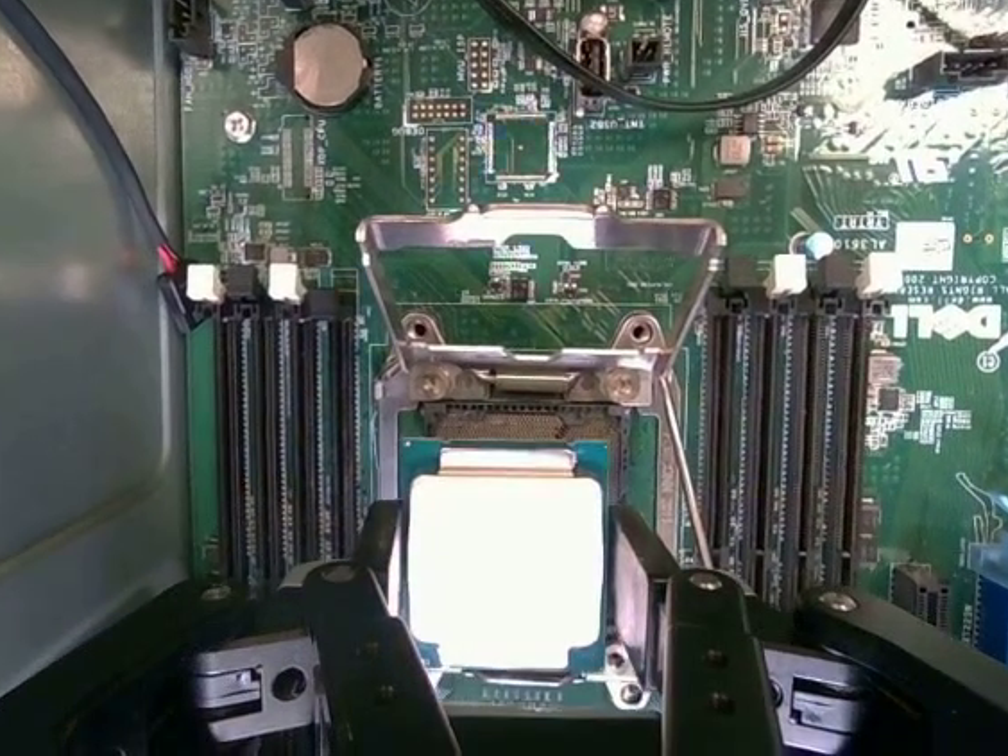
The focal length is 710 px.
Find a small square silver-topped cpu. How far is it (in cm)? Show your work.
Location: (507, 574)
Opposite edges: (503, 448), (503, 672)
Span in pixels = 672 - 448 = 224 px
Physical span ≈ 4.5 cm
Distance = focal length × physical span / span in pixels = 710 × 4.5 / 224 = 14.3 cm
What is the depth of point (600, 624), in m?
0.14
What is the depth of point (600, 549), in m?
0.14
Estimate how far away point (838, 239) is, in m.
0.17
